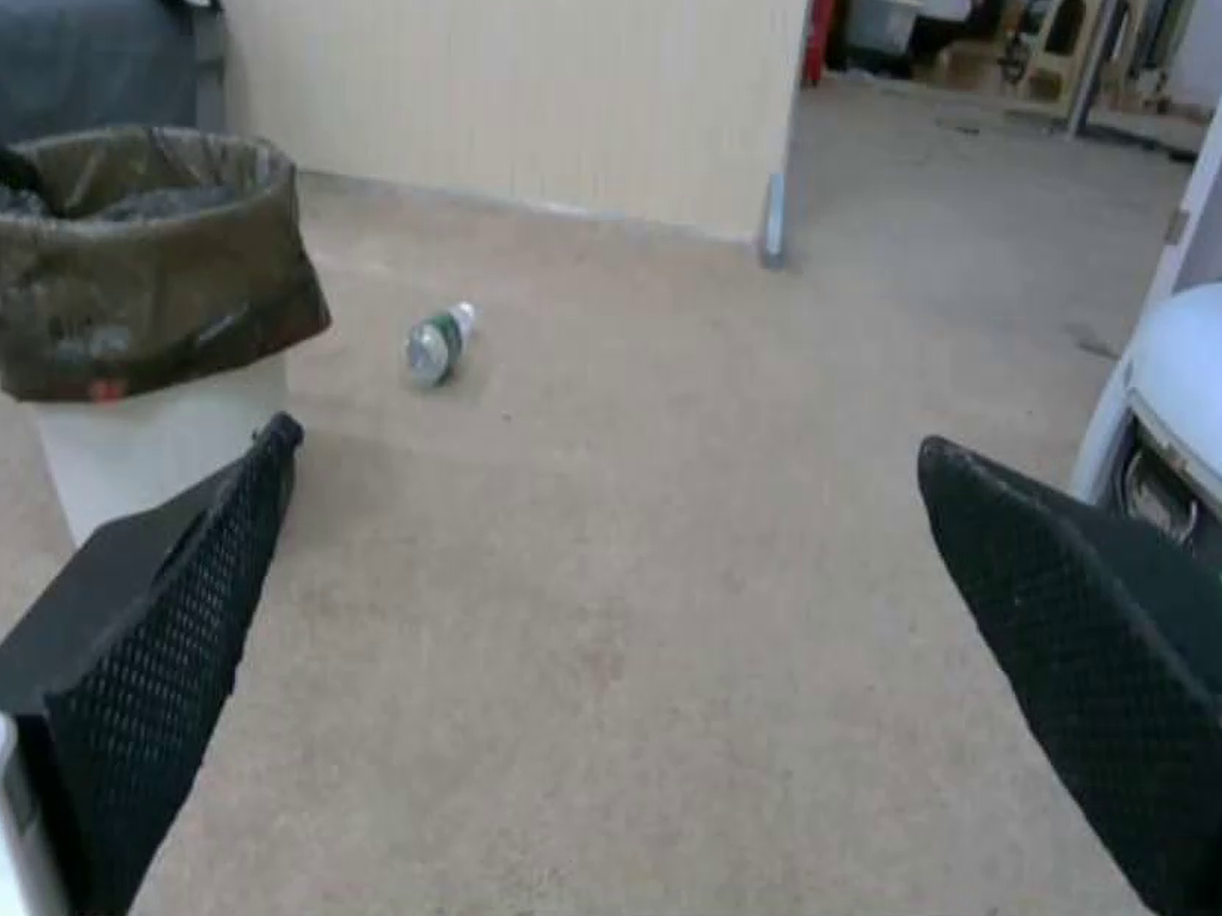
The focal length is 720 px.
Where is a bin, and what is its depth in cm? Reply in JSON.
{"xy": [133, 313], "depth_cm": 51.1}
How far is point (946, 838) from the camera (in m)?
0.497
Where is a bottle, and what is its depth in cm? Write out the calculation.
Position in the image: (441, 346)
Edge pixels: (412, 328), (462, 354)
Size in the image = sqrt((462 - 412)^2 + (354 - 328)^2) = 56 px
Real size: about 7.3 cm
Distance = focal length * real size / size in the image = 720 * 7.3 / 56 = 93.9 cm
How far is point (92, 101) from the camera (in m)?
1.139
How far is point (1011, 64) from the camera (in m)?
4.243
